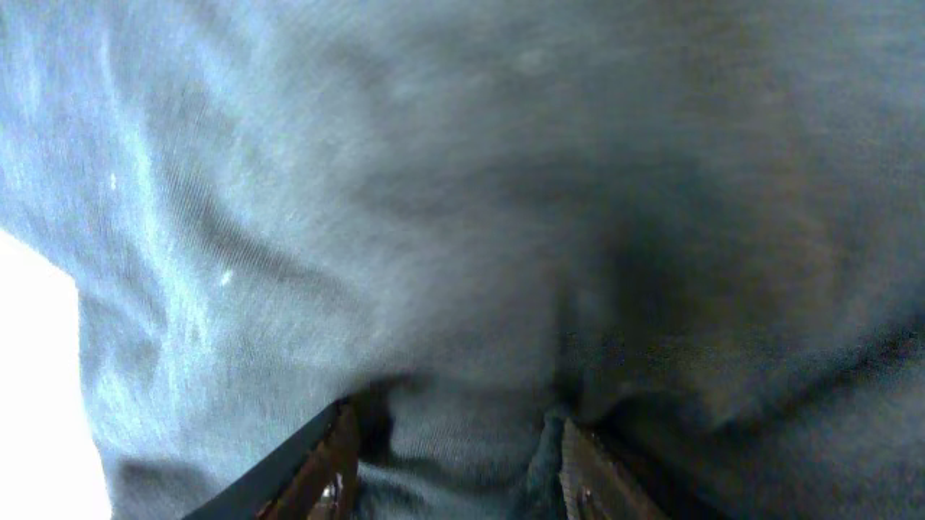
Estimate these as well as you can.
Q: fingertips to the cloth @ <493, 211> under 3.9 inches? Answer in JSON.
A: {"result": true}
